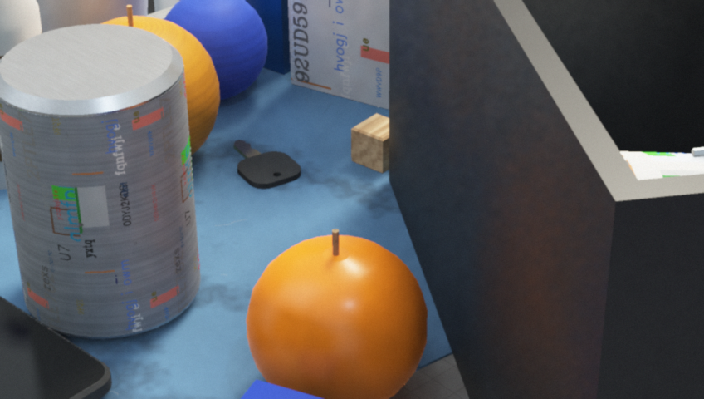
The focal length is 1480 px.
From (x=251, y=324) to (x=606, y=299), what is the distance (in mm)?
193

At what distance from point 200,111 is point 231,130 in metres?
0.065

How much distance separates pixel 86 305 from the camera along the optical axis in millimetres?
586

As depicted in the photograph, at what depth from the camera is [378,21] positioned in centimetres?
74.2

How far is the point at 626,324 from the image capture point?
0.386 m

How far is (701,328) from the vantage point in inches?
15.38

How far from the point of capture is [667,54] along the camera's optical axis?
2.248 feet

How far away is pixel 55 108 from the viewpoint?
542 mm

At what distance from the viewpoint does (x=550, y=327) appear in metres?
0.438

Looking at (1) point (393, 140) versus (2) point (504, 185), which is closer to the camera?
(2) point (504, 185)

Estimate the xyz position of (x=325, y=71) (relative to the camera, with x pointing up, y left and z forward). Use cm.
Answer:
(6.7, 1.4, 77.5)

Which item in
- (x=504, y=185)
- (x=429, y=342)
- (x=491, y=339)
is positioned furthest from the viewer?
(x=429, y=342)

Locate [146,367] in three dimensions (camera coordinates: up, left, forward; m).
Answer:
(-0.067, 0.081, 0.585)

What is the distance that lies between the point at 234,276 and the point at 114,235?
8.2 cm

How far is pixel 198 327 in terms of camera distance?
60.8 cm

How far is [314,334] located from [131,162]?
3.92 inches

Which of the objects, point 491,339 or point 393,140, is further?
point 393,140
